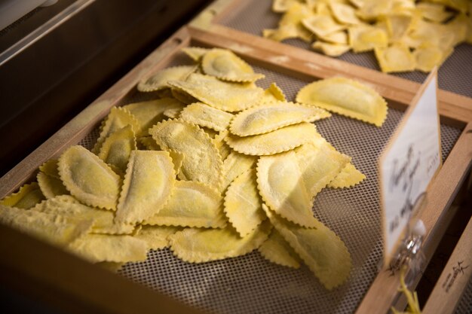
the yellow ravioli at <216, 243> → the white paper label at <409, 163> length - 16 centimetres
camera range to the white paper label at <409, 163> - 56 centimetres
point <107, 128> camera depth - 71 centimetres
